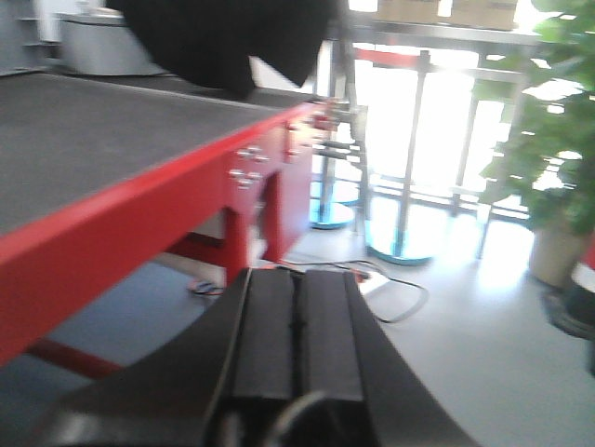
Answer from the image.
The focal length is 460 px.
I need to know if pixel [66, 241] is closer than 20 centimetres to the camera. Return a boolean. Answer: False
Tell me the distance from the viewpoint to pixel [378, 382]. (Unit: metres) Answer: 0.078 metres
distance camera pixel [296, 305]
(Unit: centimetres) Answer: 10.3 centimetres
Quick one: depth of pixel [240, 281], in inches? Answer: 4.5 inches
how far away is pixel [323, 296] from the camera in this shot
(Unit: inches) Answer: 4.1 inches
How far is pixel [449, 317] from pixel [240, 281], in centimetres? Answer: 183.2 centimetres
